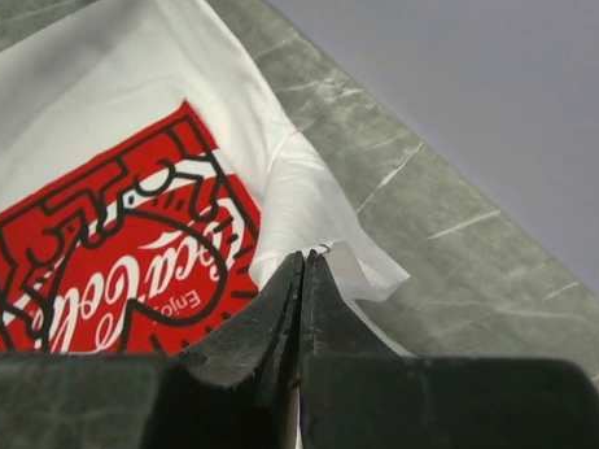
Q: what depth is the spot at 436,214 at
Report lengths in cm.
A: About 42.7 centimeters from the camera.
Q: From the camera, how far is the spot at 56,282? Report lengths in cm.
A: Around 46.8 centimeters.
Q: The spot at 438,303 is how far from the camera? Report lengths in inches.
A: The camera is 15.6 inches from the spot at 438,303.
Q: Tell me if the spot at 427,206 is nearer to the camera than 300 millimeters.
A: nope
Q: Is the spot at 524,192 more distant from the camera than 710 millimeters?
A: nope
